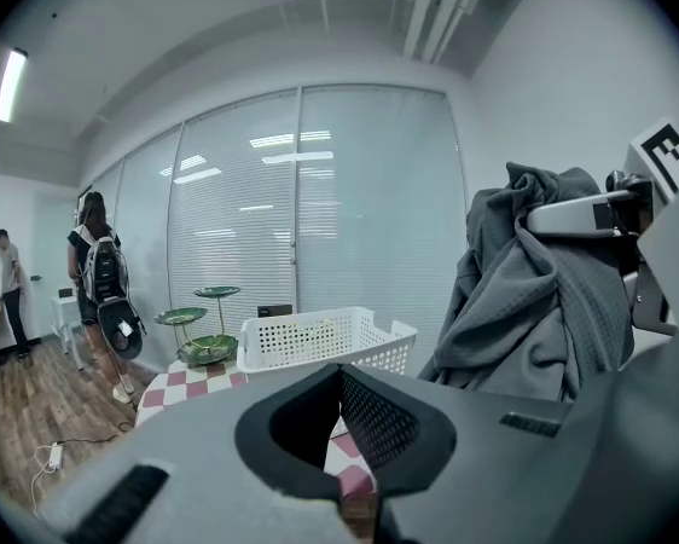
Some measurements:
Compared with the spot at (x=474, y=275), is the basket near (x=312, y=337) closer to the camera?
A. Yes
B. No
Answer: B.
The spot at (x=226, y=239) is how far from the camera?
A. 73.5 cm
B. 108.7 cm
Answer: B.
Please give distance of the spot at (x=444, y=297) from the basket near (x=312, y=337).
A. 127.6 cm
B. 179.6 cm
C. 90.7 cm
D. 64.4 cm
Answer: C.
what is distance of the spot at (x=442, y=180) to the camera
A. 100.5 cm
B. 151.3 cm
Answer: A.
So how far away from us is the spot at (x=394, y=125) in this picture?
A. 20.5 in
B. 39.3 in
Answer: B.
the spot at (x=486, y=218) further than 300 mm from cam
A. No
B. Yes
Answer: A.
